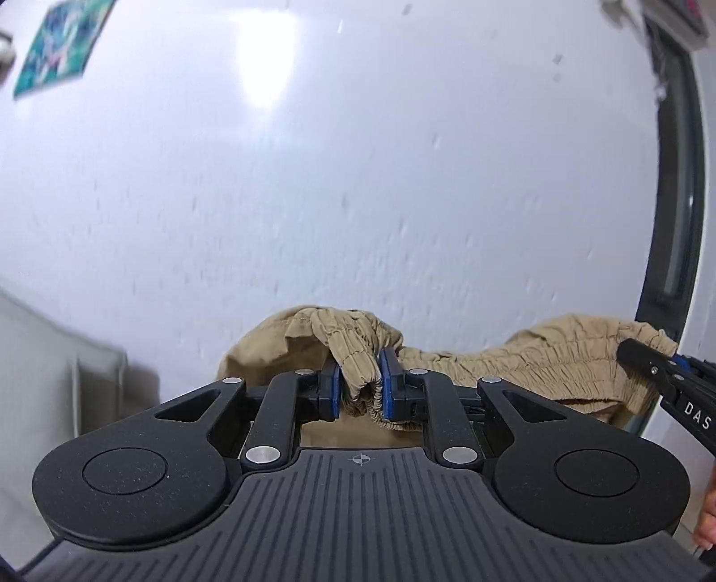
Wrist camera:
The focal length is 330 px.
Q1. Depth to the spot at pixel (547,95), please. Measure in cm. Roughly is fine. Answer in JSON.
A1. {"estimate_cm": 61}

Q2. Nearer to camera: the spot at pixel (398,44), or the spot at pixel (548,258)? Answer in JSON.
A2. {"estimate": "spot at pixel (398,44)"}

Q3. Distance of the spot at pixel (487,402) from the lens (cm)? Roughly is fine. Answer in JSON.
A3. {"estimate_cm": 8}

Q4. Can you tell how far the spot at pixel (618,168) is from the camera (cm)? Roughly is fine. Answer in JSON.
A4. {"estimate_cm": 65}

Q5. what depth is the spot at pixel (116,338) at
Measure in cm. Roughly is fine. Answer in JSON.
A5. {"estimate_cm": 68}

